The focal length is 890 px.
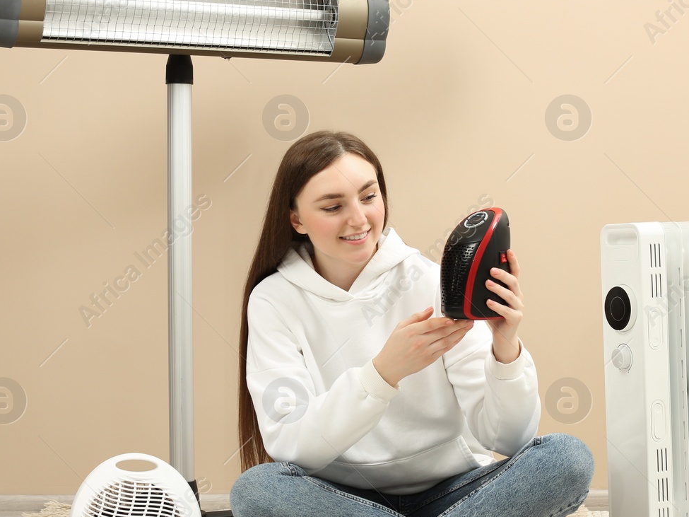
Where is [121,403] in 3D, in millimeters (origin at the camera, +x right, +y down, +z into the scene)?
(-453, 296, 1868)

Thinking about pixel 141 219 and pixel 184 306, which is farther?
pixel 141 219

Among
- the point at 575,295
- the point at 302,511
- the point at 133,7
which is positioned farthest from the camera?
the point at 575,295

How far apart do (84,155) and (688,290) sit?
3.96ft

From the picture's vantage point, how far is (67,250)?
1868 mm

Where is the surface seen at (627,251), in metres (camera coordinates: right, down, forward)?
(0.43, -0.01, 1.33)

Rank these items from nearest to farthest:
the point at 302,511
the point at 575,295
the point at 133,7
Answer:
the point at 302,511 → the point at 133,7 → the point at 575,295

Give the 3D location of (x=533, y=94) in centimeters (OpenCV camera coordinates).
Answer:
(39, -34, 180)

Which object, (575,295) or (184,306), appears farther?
(575,295)

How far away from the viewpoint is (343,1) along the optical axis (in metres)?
1.50

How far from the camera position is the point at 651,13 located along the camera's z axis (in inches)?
70.1

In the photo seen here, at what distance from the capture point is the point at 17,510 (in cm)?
188

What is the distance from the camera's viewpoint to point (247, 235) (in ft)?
6.07

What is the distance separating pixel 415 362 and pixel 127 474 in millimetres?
434

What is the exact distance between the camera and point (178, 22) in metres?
1.46

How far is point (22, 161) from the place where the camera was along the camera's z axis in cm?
187

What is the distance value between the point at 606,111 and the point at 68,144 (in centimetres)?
110

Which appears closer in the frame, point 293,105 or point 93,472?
point 93,472

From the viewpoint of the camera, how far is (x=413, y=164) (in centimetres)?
182

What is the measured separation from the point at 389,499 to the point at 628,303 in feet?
1.56

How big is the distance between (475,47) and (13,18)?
875 millimetres

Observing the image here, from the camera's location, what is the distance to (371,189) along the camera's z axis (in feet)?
4.36

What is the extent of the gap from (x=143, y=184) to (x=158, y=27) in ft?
1.52
